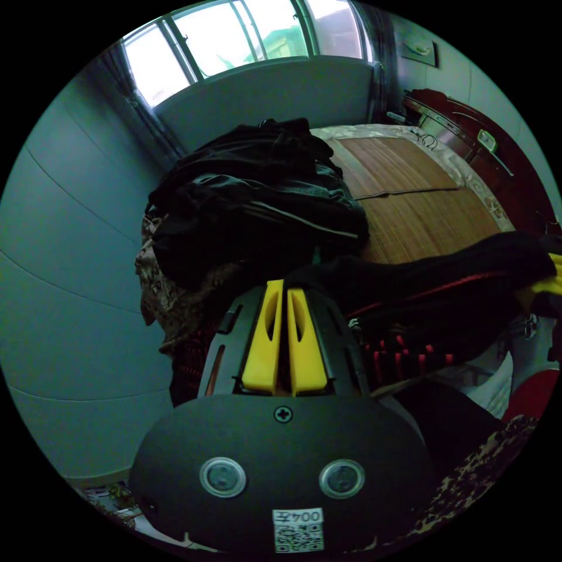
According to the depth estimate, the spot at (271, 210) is 0.558 m from the camera.
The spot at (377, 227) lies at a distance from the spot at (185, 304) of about 0.985 m.
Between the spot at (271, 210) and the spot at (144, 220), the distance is 0.615 m.
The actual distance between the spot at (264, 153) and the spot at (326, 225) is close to 0.409 m.
